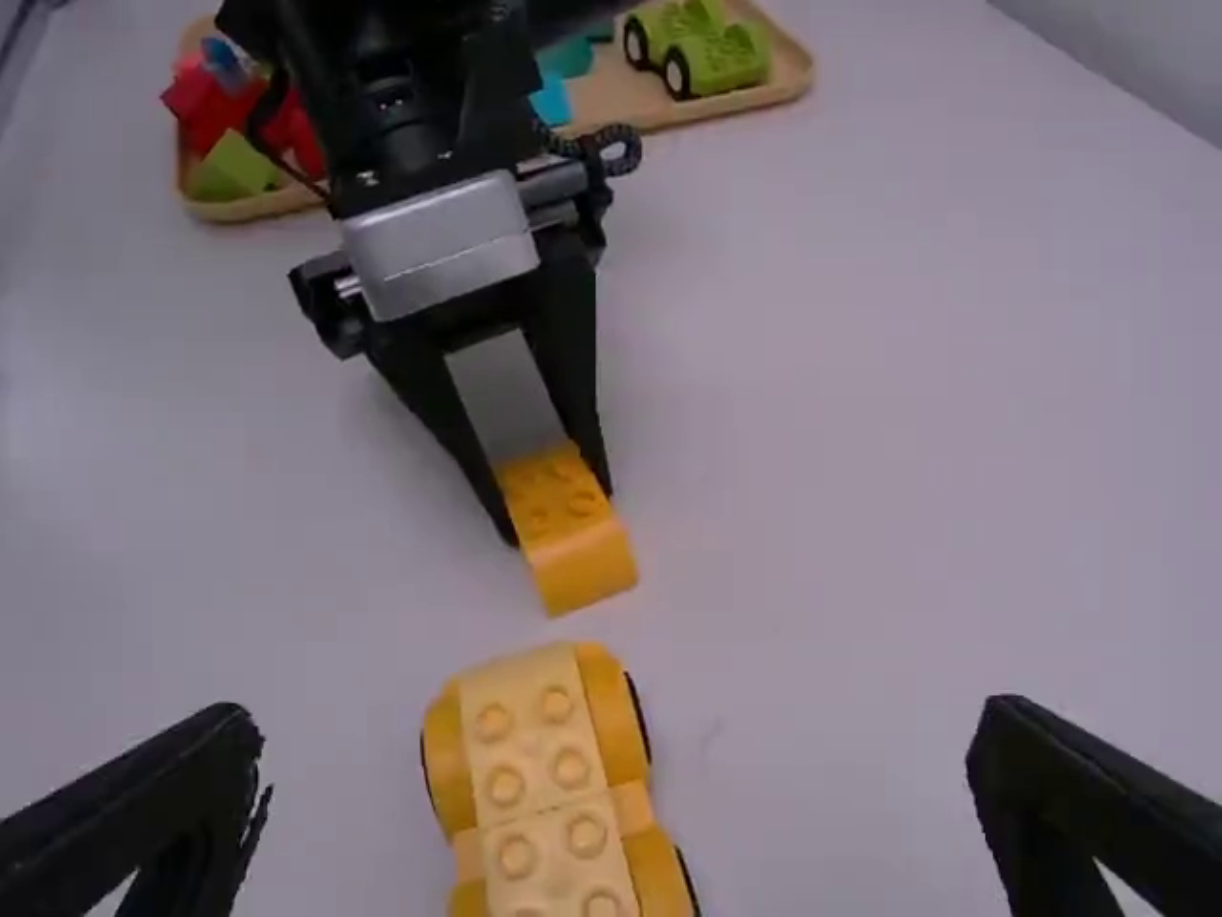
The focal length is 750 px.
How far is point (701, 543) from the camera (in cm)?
26.1
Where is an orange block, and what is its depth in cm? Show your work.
Location: (569, 530)
Opposite edges: (540, 455), (597, 600)
Apparent span = sqrt((597 - 540)**2 + (600 - 455)**2) = 156 px
Physical span ~ 5.4 cm
Depth = focal length * physical span / apparent span = 750 * 5.4 / 156 = 26.0 cm
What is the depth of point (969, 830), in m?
0.201
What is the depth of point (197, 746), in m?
0.082
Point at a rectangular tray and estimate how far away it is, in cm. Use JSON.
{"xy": [613, 94], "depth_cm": 45.6}
